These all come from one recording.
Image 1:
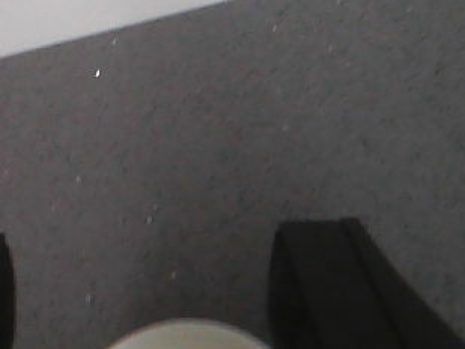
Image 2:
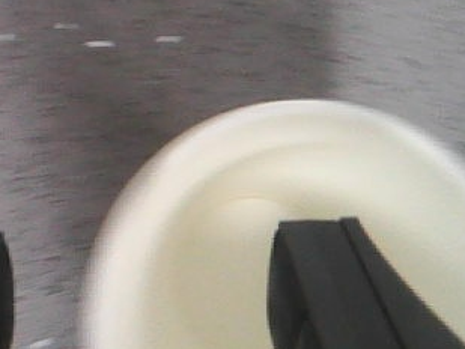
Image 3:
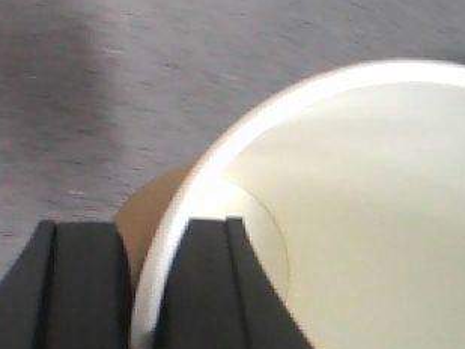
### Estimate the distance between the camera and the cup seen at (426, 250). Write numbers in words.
fifteen centimetres

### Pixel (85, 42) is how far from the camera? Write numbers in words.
thirty-nine centimetres

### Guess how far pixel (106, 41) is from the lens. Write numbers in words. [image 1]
sixty centimetres

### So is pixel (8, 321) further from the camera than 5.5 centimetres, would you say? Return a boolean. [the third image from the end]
true

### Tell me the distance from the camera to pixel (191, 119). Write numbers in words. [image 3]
forty centimetres

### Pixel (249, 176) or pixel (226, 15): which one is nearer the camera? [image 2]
pixel (249, 176)

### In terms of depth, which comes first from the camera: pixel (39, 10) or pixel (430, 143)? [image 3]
pixel (430, 143)

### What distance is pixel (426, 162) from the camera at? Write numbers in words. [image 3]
fourteen centimetres

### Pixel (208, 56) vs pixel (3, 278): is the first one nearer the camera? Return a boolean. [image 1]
false

